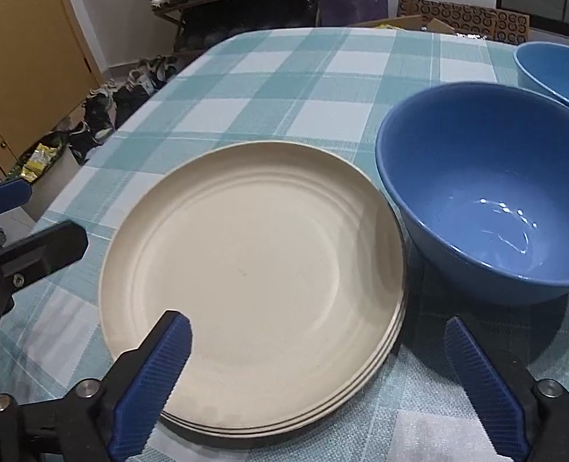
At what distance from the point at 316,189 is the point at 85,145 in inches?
52.20

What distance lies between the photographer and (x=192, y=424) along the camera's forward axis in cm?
15.5

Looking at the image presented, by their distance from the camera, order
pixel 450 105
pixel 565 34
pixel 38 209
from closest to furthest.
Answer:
pixel 450 105, pixel 38 209, pixel 565 34

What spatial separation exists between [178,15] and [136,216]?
1.49 m

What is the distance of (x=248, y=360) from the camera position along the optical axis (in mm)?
199

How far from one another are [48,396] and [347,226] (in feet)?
0.88

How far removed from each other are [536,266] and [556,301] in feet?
0.10

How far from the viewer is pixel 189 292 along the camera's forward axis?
235 mm

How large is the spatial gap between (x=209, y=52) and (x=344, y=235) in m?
0.49

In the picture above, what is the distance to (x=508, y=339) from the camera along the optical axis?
174 mm

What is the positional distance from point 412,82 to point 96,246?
391 millimetres

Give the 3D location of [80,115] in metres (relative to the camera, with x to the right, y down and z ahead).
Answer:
(-1.161, -0.631, 1.652)

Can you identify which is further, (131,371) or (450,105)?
(450,105)

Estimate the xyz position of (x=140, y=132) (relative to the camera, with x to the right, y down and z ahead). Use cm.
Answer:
(-18.9, -12.6, 41.6)

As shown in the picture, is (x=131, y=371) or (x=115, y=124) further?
(x=115, y=124)

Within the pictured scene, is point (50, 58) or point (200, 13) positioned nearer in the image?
point (200, 13)

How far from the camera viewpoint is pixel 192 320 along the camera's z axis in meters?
0.22

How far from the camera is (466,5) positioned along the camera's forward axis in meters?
0.93

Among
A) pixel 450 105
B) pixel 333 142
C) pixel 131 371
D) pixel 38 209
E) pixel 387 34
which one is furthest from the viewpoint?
pixel 38 209

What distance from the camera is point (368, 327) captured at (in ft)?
0.61

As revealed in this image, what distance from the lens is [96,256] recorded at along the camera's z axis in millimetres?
289

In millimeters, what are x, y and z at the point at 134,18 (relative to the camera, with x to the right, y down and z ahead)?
(-851, -1140, 1528)

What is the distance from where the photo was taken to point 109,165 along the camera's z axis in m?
0.38
